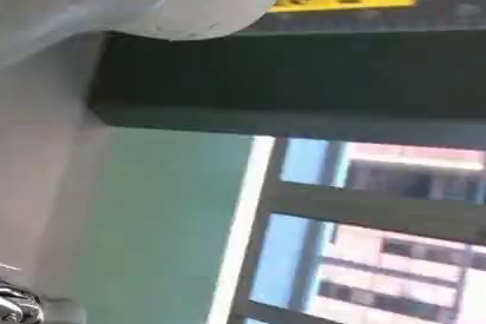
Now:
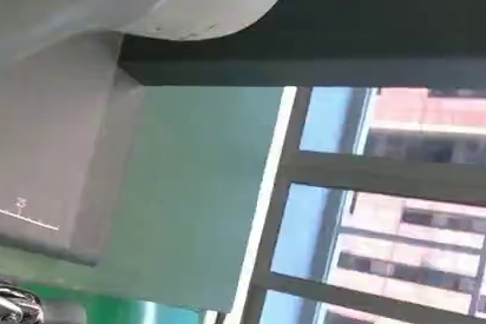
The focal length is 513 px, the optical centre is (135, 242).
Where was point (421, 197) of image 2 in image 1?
[399, 230]
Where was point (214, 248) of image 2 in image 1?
[185, 280]
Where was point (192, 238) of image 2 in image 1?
[162, 271]
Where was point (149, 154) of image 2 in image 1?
[117, 190]
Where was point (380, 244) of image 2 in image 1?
[359, 274]
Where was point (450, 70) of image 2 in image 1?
[397, 123]
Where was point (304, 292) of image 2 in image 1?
[284, 321]
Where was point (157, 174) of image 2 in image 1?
[125, 209]
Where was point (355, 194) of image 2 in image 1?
[336, 225]
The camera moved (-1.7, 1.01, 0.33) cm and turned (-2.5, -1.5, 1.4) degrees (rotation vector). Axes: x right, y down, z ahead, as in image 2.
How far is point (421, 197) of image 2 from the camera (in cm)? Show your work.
Match in image 1: (399, 230)
Lens distortion: small
Without the rotation = (399, 230) rotated by (2.5, 1.5, -1.4) degrees = (416, 201)
Parallax in x = 416 - 421 = -5 px, too small to triangulate
Estimated depth: about 203.8 cm
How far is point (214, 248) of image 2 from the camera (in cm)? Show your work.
Match in image 1: (185, 280)
Lens distortion: small
Without the rotation = (185, 280) rotated by (2.5, 1.5, -1.4) degrees = (199, 256)
Parallax in x = 199 - 214 = -15 px
Pixels from centre = 199 - 135 = 64 px
Depth = (focal length * move right - pixels from centre * move ahead) / parallax = (513 * (-1.7) - 64 * 0.33) / (-15) = (-872.1 - 21.12) / (-15) = -893.22 / (-15) = 59.5 cm
